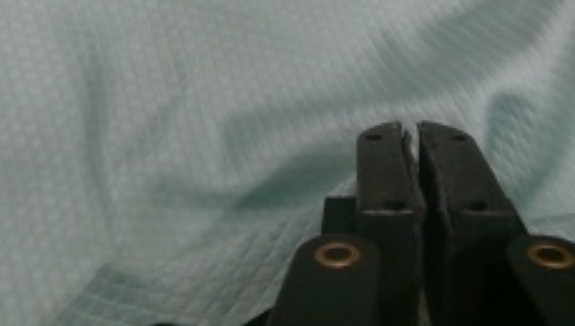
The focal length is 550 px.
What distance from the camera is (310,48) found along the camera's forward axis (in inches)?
5.45

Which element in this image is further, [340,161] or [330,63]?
[330,63]

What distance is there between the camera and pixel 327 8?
0.142 m

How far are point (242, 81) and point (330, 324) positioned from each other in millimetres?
86

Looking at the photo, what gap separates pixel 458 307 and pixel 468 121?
0.051 m

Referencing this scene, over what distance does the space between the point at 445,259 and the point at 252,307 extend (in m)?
0.038

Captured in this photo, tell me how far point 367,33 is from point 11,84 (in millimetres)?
86

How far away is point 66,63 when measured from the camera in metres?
0.135

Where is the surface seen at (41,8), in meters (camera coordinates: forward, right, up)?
(0.139, -0.059, 0.038)

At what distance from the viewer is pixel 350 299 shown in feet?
0.209

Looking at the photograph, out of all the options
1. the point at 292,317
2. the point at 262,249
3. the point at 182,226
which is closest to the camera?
the point at 292,317

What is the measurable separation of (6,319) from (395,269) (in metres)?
0.086

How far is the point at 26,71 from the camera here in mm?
134

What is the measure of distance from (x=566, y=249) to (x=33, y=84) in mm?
119

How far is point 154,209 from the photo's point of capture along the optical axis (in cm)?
12.7

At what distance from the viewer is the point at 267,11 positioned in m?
0.141

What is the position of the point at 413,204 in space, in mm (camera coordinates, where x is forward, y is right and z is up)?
(79, 19, -6)

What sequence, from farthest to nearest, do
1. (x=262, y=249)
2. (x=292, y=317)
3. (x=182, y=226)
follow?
(x=182, y=226), (x=262, y=249), (x=292, y=317)

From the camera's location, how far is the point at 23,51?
5.34 inches

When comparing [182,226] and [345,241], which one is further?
[182,226]

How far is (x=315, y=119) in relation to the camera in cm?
13.2

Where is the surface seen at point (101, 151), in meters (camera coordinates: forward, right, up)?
(0.130, -0.042, 0.003)

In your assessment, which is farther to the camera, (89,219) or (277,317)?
(89,219)
